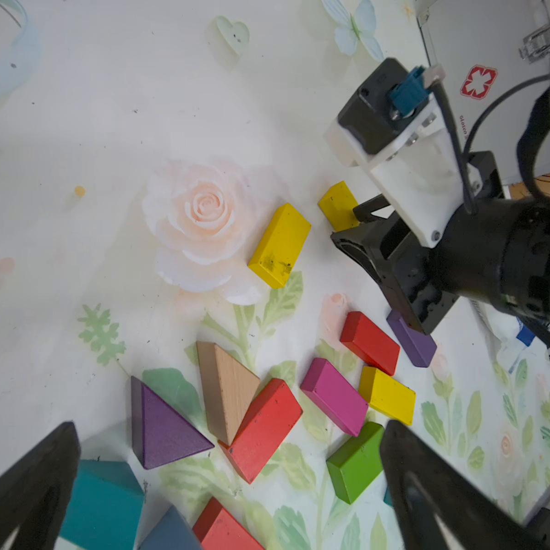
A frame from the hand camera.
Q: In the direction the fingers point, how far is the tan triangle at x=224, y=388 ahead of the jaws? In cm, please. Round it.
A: 7 cm
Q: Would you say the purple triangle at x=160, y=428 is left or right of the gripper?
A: Left
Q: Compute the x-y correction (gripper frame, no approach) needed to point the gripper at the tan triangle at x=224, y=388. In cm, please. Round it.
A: Left: 1 cm and down: 6 cm
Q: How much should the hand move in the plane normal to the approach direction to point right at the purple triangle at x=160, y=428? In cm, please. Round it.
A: Left: 4 cm and down: 6 cm
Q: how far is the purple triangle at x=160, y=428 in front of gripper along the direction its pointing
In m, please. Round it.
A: 0.05 m
